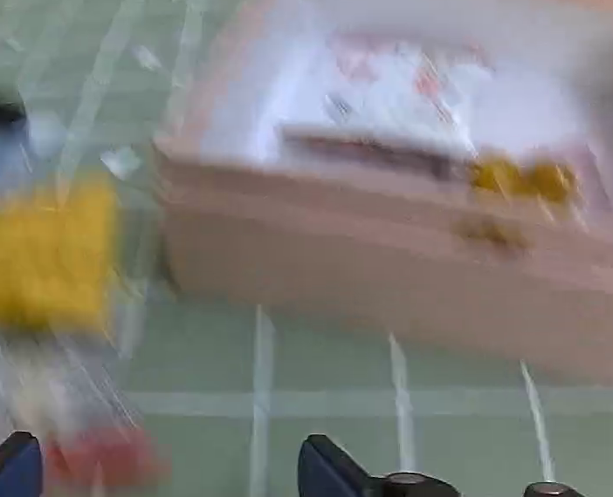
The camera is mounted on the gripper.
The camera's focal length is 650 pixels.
1. Between the white packet near (395, 98) and the white-and-red packet near (54, 394), how far is it?
About 8 inches
2. Between the pink box near (447, 263) and the yellow packet near (2, 263), how far is it?
About 6 inches
3. Between the point at (45, 371) and the point at (30, 473), how far is it?
About 5 inches
4. Between the point at (380, 340) and the point at (544, 445), how far is it?
About 3 inches
